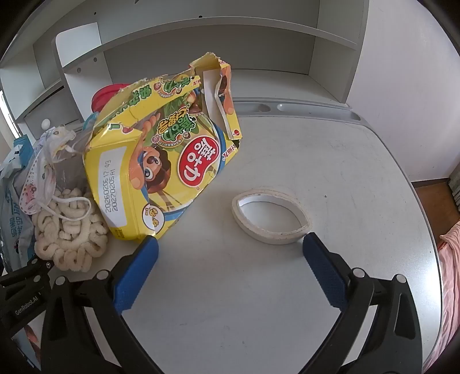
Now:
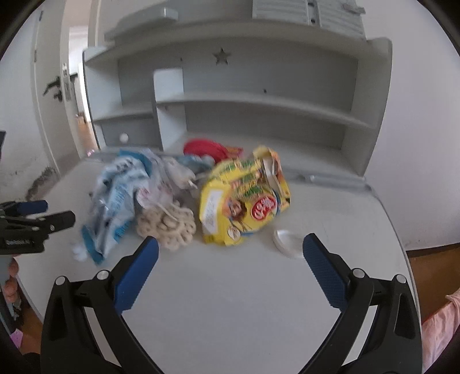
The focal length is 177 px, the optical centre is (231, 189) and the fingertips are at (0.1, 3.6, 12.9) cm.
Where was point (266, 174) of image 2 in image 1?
[205, 97]
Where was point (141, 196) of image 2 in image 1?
[25, 198]
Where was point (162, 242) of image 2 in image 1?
[68, 261]
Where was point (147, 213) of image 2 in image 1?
[37, 221]
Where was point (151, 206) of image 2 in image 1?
[37, 208]
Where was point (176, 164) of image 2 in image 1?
[62, 132]
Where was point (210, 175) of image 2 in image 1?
[97, 124]
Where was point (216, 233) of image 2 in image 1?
[124, 224]
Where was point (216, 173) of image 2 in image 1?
[110, 117]
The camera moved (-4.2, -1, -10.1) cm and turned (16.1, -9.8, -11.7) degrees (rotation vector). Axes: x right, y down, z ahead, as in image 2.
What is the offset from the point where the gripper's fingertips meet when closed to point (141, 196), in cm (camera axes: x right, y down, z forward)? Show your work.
Same point in image 1: (25, 198)
Lens distortion: too large to triangulate
Estimated depth ≈ 18.8 cm
Right of the camera ≈ -10.5 cm
Down from the camera ≈ 0.8 cm
Offset = (right, down, depth) − fingertips = (-10.5, 0.8, 18.8) − (0.1, 3.6, 12.9) = (-10.6, -2.8, 5.9) cm
Between the fingers? no
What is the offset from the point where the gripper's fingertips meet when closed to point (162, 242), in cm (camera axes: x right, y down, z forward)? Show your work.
Same point in image 1: (68, 261)
Lens distortion: too large to triangulate
Estimated depth ≈ 18.4 cm
Right of the camera ≈ -7.8 cm
Down from the camera ≈ 6.1 cm
Offset = (right, down, depth) − fingertips = (-7.8, 6.1, 18.4) − (0.1, 3.6, 12.9) = (-7.9, 2.5, 5.5) cm
Between the fingers? no
